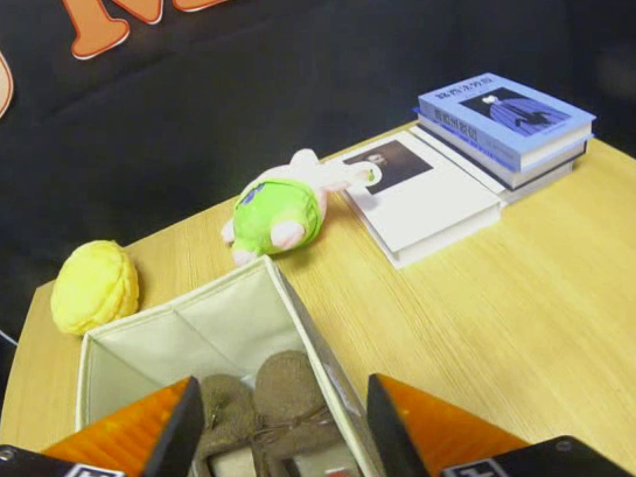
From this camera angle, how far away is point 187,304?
301mm

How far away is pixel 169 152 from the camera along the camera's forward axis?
27.37 inches

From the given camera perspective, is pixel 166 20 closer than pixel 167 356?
No

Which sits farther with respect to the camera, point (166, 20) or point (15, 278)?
point (15, 278)

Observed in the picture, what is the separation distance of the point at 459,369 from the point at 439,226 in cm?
19.5

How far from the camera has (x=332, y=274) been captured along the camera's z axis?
1.606 feet

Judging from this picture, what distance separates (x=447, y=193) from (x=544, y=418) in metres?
0.344

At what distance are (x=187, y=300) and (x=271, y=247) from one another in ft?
0.706

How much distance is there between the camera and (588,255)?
368 millimetres

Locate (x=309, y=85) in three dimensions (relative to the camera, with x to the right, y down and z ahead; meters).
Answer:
(-0.011, -0.345, 0.699)

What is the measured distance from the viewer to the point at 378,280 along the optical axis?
1.499ft

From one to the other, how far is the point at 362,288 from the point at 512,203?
0.248 metres

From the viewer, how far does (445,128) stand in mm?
565

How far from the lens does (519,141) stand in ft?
1.384

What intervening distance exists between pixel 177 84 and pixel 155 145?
0.145 meters

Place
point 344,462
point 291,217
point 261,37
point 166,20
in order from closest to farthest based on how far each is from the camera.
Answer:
point 344,462 < point 291,217 < point 166,20 < point 261,37

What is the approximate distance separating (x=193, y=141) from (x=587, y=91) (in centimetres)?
104.8

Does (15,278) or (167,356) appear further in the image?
(15,278)

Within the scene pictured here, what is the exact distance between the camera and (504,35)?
2.322ft

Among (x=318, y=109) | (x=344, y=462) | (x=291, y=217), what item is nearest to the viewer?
(x=344, y=462)

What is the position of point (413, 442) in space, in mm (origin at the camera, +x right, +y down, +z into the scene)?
(29, 67, 92)

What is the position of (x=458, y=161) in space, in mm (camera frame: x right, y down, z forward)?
(214, -131, 542)

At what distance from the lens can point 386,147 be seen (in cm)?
63.2
